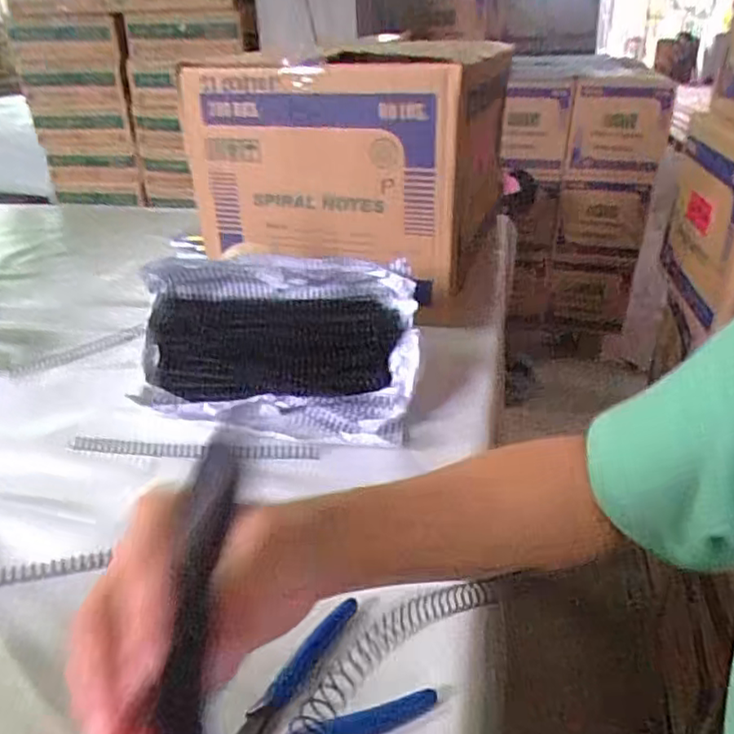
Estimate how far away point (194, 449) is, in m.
0.555
